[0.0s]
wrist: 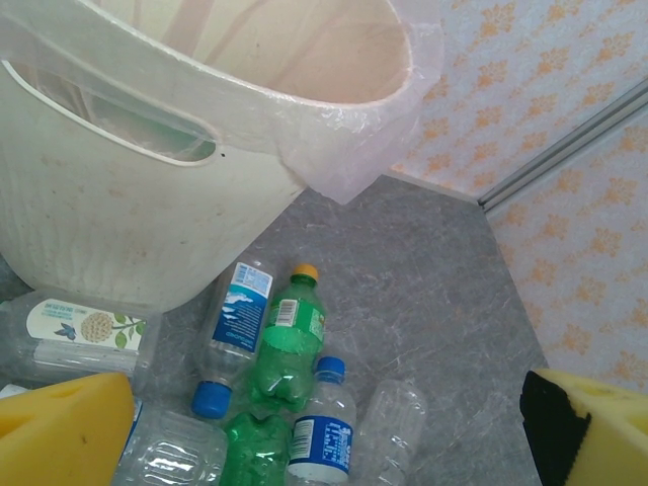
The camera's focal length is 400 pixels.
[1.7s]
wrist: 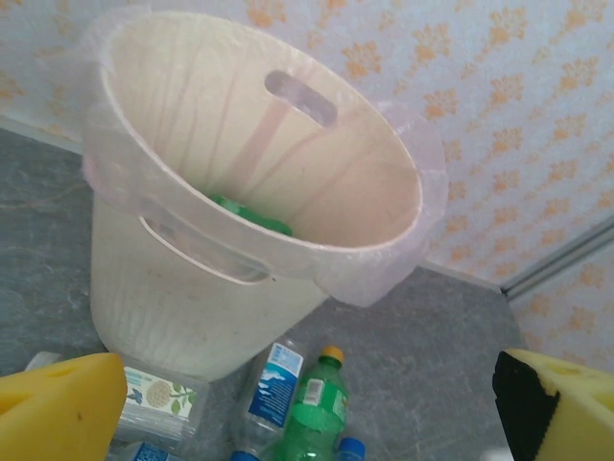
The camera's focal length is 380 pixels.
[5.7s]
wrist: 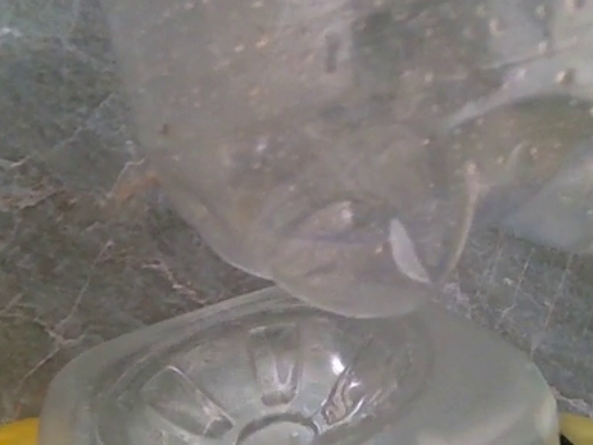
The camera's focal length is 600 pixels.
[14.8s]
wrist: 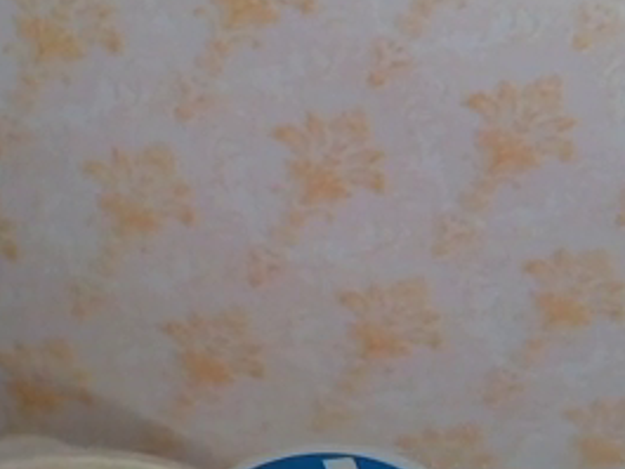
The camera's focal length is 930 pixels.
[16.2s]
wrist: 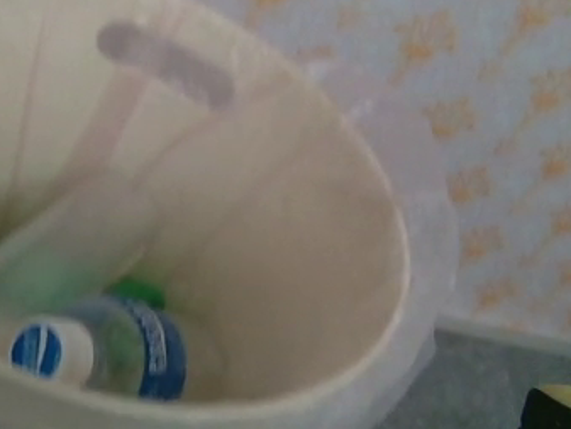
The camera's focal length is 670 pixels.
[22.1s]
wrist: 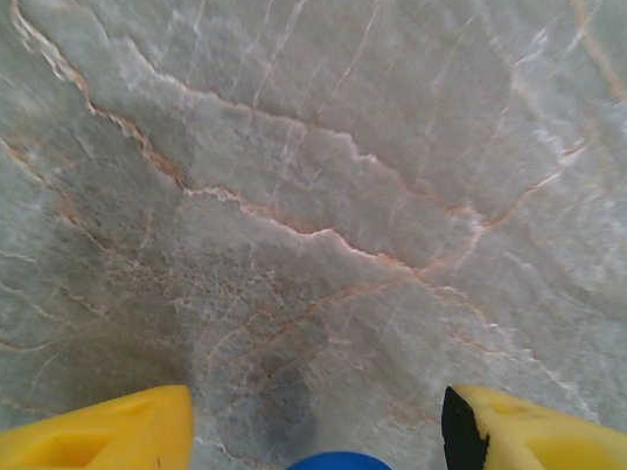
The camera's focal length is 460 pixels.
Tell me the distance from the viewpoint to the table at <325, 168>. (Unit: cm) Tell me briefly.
Depth: 10.5 cm.
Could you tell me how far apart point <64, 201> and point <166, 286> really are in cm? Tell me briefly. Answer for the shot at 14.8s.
Estimated: 6.7 cm.
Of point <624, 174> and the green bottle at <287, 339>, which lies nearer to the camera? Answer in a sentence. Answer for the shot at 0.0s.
The green bottle at <287, 339> sits closer.
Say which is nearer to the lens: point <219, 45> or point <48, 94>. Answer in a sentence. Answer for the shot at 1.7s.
It looks like point <219, 45> is nearer.
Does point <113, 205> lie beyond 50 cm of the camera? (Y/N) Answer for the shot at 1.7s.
N
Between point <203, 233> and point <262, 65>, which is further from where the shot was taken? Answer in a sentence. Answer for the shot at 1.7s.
Point <262, 65> is deeper.
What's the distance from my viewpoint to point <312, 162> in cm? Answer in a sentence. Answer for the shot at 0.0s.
It's roughly 19.8 cm from the lens.
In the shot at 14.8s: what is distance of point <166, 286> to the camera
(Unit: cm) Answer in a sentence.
Point <166, 286> sits about 47.8 cm away.
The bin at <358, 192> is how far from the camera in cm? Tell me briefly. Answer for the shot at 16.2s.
Around 33.4 cm.
